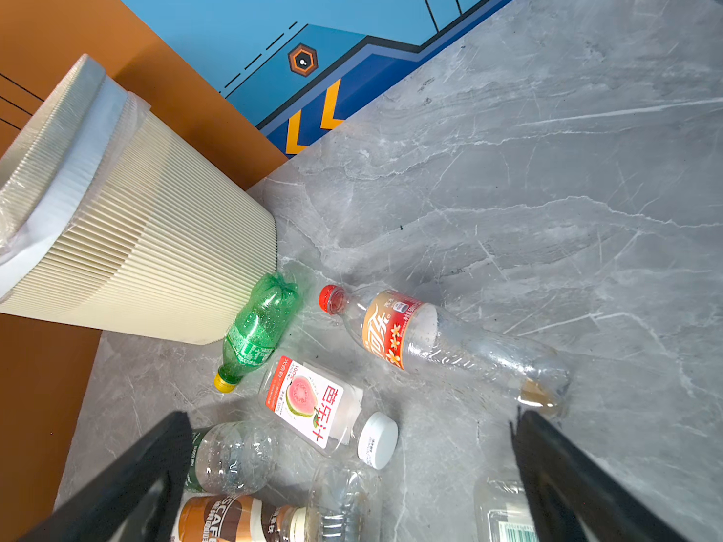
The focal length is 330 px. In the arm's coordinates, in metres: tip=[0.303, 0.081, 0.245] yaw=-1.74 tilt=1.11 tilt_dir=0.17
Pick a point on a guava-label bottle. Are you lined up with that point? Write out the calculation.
Guava-label bottle: at (309, 402)
Spot straight below the gripper: (511, 441)
Error right in the picture ~ -0.171 m
Error up in the picture ~ 0.034 m
Picture right, in the arm's axes = (cos(yaw), sin(yaw)) = (cos(-1.74), sin(-1.74)) = (-0.168, -0.986)
Picture up, in the arm's axes = (-sin(yaw), cos(yaw)) = (0.986, -0.168)
Move = error right * picture right + error up * picture up = -0.171 * (-0.168, -0.986) + 0.034 * (0.986, -0.168) = (0.062, 0.163) m
Goal = tip + move = (0.303, 0.081) + (0.062, 0.163) = (0.365, 0.244) m
Length of the move = sqrt(0.062**2 + 0.163**2) = 0.174 m
Lined up (within 0.02 m)? 0.174 >= 0.02, so no
